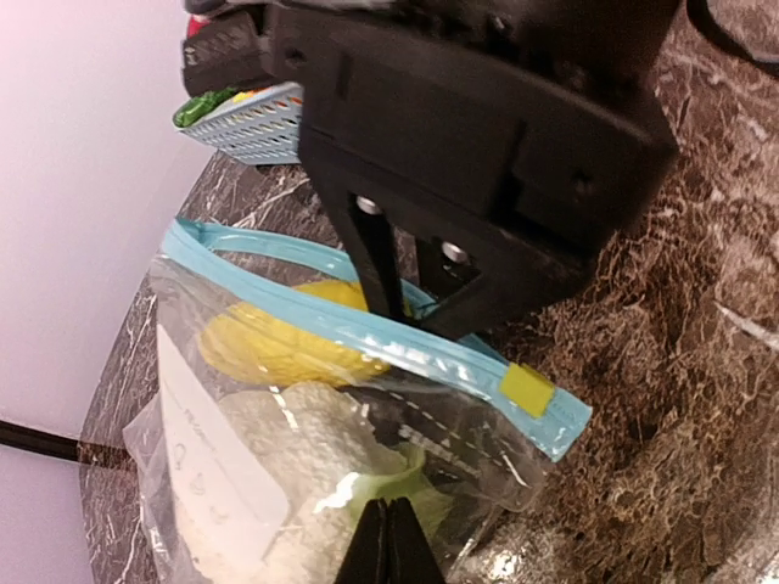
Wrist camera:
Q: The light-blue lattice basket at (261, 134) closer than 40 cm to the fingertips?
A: Yes.
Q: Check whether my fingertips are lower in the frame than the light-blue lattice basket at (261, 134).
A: Yes.
